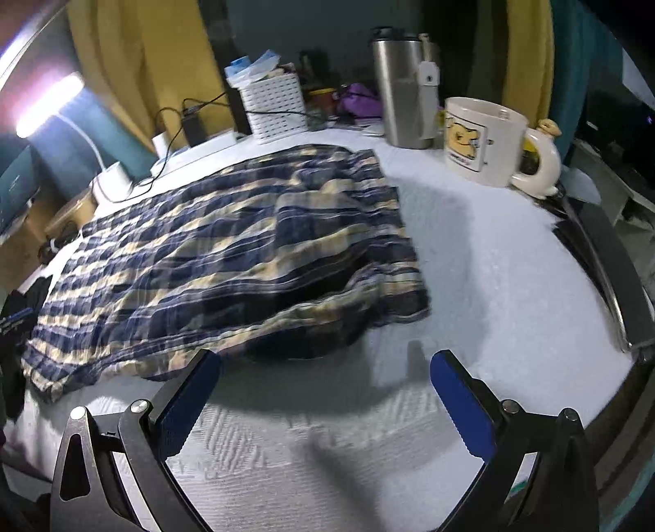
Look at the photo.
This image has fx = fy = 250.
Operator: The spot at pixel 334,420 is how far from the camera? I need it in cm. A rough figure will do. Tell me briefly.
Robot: Depth: 11 cm.
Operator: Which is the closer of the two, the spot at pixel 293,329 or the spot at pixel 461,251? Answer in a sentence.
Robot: The spot at pixel 293,329 is nearer.
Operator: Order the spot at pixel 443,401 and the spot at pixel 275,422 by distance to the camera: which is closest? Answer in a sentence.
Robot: It's the spot at pixel 443,401.
